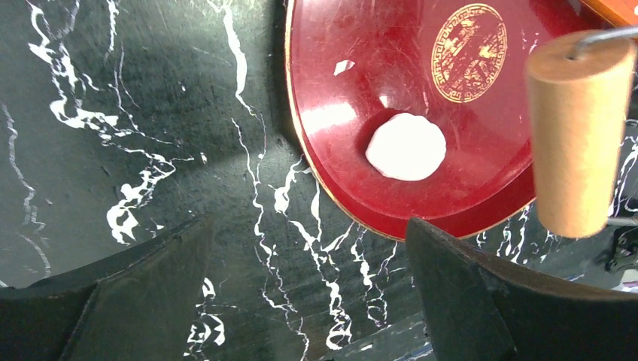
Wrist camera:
1. If the image were mirrored left to right before planning, on which side, right or left, would the wooden roller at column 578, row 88 appear?
left
2. Would 'it's to the right of the dough' be a correct hint for locating the wooden roller in this photo?
yes
3. With focus locked on the dough, does the wooden roller sit behind the focus or in front of the focus?
in front of the focus
